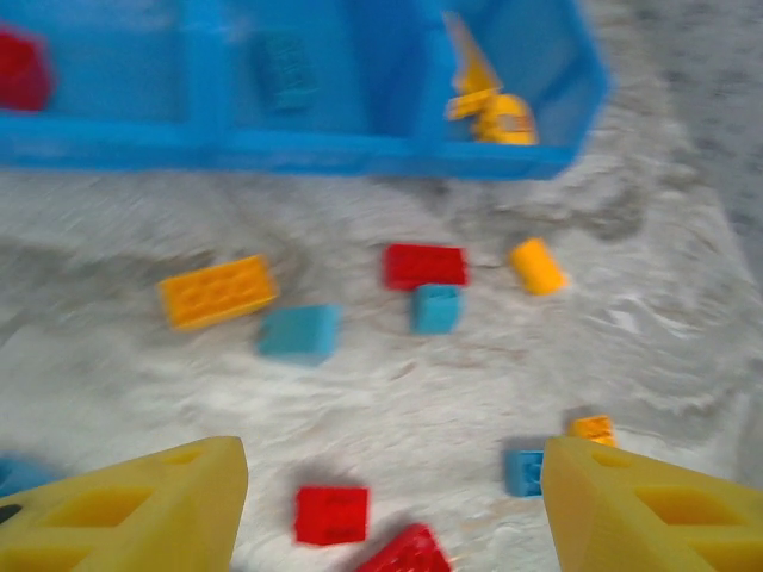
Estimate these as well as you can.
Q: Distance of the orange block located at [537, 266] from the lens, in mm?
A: about 389 millimeters
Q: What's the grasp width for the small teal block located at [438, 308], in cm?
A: about 3.6 centimeters
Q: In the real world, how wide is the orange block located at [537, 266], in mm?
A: about 33 millimeters
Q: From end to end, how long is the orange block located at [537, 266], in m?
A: about 0.049 meters
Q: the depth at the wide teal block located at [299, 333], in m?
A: about 0.292 meters
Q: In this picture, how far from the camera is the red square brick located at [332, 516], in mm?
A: about 276 millimeters
